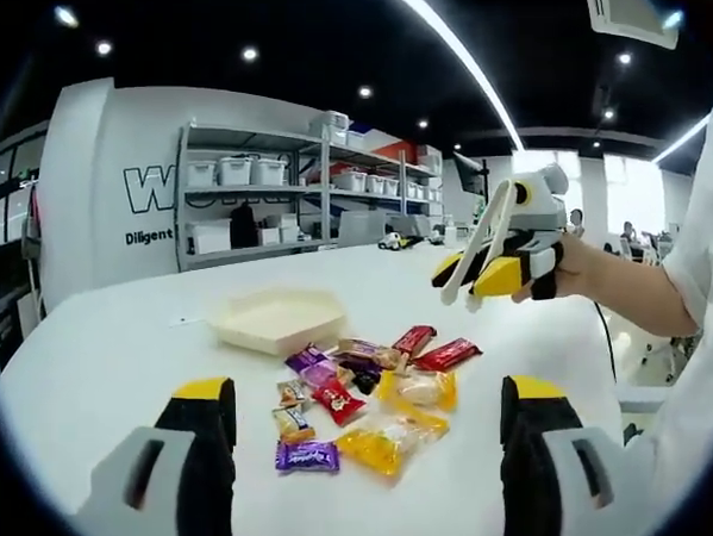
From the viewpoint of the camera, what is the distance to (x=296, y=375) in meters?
0.240

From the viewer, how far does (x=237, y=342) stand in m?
0.283

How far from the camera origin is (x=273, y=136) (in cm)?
211.4

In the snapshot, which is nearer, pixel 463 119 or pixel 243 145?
pixel 243 145

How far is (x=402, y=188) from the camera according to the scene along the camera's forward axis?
3.470 metres

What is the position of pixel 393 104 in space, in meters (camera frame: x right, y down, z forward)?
(0.539, -2.523, 3.251)

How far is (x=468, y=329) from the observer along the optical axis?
0.337 m

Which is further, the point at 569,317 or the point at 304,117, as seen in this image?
the point at 304,117

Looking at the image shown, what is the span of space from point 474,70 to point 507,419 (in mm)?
2951

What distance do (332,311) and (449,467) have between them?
29.4 cm

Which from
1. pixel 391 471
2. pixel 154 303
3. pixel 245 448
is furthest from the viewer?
pixel 154 303

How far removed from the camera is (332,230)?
2846mm

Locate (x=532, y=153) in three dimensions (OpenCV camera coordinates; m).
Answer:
(3.620, -2.415, 3.865)

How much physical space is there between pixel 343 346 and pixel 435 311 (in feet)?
0.684

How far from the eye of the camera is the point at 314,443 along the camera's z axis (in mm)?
144

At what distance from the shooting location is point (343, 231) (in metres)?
2.439

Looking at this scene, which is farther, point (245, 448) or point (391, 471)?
point (245, 448)

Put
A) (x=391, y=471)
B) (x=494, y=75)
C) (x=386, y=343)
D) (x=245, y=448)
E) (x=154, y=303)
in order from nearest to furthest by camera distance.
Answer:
(x=391, y=471)
(x=245, y=448)
(x=386, y=343)
(x=154, y=303)
(x=494, y=75)

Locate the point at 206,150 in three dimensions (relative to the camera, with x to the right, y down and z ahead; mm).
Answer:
(-1509, -1167, 1986)

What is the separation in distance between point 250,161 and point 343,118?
129.6cm

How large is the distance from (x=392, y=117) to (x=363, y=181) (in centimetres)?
166.7

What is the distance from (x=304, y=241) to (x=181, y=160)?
1.413 meters

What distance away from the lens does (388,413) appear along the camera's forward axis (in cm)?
17.2
